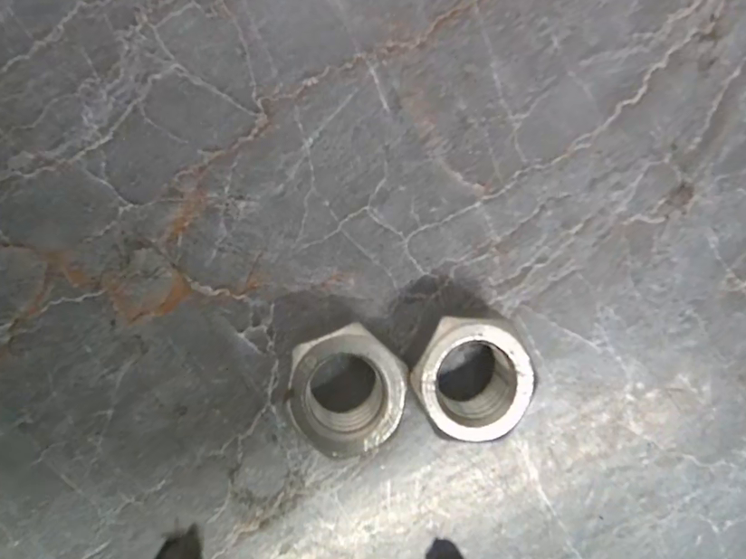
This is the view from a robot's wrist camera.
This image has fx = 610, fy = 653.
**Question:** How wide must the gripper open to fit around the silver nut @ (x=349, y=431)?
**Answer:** Maybe 2.6 centimetres.

